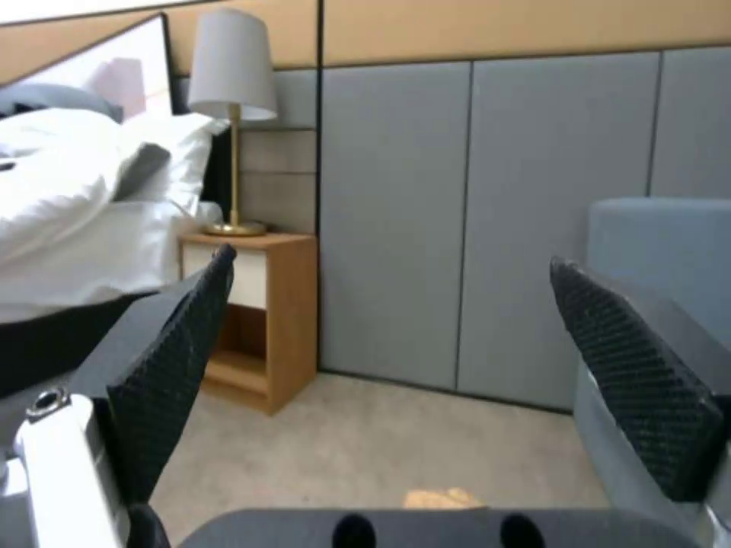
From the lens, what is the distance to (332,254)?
1439mm

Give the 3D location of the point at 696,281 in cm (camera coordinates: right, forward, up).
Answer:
(84.9, 94.7, -0.9)

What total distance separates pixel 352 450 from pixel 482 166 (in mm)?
801

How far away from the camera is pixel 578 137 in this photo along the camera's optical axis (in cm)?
116.2

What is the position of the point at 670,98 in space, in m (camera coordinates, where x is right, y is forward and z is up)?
(0.899, 1.087, 0.395)

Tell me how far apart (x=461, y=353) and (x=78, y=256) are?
3.834 feet

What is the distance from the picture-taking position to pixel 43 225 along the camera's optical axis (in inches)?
32.86

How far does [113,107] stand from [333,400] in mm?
1268

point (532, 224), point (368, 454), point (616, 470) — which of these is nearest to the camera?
point (616, 470)

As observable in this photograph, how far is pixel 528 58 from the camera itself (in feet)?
3.877

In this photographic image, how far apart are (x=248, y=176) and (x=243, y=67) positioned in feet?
1.193

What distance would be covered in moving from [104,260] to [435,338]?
1049mm

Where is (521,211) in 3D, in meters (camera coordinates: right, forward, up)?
(0.513, 1.229, 0.162)

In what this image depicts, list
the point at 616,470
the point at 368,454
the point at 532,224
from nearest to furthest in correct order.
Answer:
the point at 616,470 < the point at 368,454 < the point at 532,224

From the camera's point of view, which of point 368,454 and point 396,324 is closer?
point 368,454

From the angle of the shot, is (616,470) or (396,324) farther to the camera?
(396,324)

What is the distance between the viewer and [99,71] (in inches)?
61.26

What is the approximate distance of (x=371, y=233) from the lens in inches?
54.58

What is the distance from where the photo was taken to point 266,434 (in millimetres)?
1092

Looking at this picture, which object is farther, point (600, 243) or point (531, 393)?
point (531, 393)

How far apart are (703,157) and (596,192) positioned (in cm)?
28.3

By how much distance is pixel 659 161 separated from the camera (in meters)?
1.105

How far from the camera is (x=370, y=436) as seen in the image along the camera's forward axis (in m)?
1.098
